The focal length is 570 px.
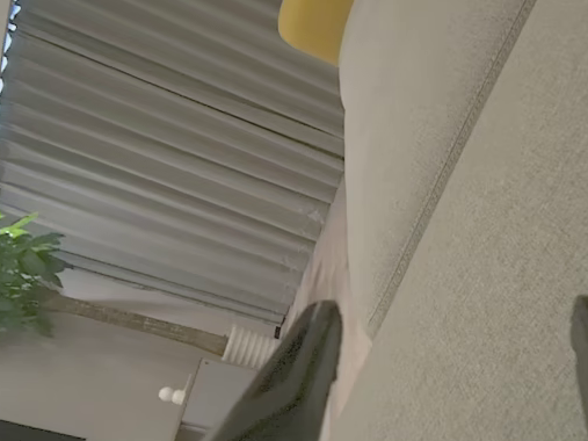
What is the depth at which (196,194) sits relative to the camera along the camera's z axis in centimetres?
414.3

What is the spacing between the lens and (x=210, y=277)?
436.0 centimetres

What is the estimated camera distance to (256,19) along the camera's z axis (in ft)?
12.115

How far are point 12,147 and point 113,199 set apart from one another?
0.636 metres

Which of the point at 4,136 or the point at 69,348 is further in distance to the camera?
the point at 4,136

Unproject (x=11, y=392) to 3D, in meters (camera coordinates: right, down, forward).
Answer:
(-1.410, 0.890, 3.277)

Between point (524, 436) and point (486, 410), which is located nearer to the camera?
point (524, 436)

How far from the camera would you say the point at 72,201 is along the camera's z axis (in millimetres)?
4234

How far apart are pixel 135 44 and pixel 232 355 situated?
194.2 cm

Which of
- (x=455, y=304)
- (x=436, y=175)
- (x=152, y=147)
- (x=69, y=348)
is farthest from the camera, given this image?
(x=152, y=147)

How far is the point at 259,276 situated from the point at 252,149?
3.067 ft

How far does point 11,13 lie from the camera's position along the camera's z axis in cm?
380.8

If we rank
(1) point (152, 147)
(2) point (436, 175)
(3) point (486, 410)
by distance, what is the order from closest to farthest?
(3) point (486, 410) < (2) point (436, 175) < (1) point (152, 147)

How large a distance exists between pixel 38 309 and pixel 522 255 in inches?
151.94

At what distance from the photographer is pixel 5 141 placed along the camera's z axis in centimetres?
412.7

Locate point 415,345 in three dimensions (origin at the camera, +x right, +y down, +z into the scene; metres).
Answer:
(0.071, 0.074, 0.331)

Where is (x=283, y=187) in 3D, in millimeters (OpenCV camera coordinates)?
(-57, -220, 4058)

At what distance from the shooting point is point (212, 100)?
12.798 ft

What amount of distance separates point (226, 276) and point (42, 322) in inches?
45.23

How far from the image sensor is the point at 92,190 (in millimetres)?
4198

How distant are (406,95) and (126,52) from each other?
3.427 metres

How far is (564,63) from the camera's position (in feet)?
0.885
